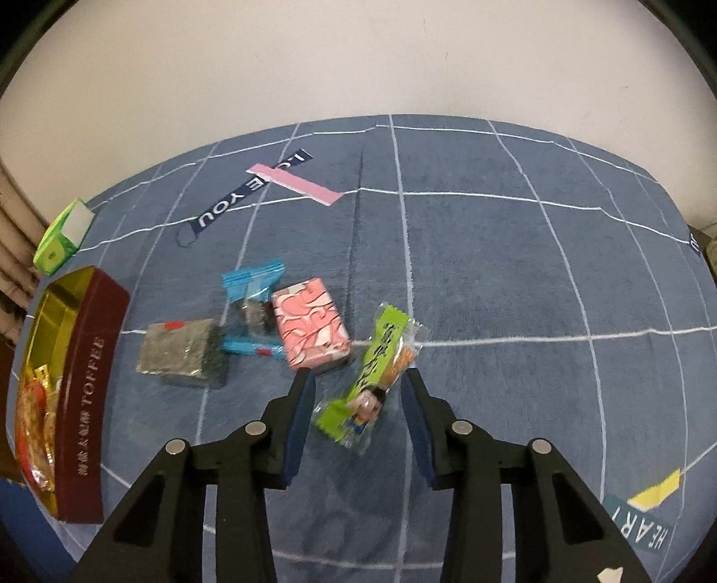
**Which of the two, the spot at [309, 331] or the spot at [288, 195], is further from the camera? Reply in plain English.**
Of the two, the spot at [309, 331] and the spot at [288, 195], the farther is the spot at [288, 195].

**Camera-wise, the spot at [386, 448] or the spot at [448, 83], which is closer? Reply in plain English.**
When the spot at [386, 448] and the spot at [448, 83] are compared by distance to the camera, the closer is the spot at [386, 448].

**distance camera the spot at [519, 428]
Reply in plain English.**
The range from the camera to the spot at [519, 428] is 12.0 cm.

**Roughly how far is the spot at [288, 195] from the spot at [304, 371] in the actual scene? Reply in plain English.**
A string stretched from the spot at [288, 195] to the spot at [304, 371] would measure 17.5 cm.

